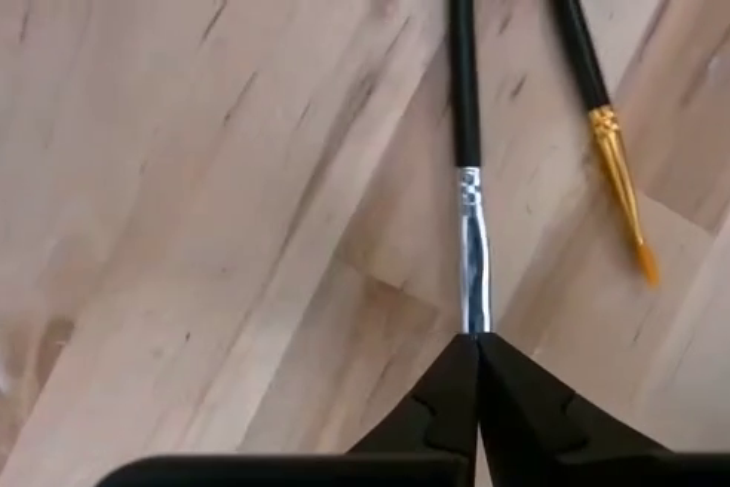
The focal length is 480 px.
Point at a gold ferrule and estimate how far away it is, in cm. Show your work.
Location: (603, 121)
Edges: (599, 107), (638, 244)
Size in pixels = sqrt((638 - 599)^2 + (244 - 107)^2) = 142 px
Real size ≈ 3.6 cm
Depth = focal length * real size / size in pixels = 480 * 3.6 / 142 = 12.2 cm
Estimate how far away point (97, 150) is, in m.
0.103
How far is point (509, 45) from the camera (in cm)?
11.5
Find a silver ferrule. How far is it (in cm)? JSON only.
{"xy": [475, 244], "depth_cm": 11.6}
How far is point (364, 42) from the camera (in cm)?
11.0
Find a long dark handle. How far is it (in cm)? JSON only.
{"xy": [465, 98], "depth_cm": 11.2}
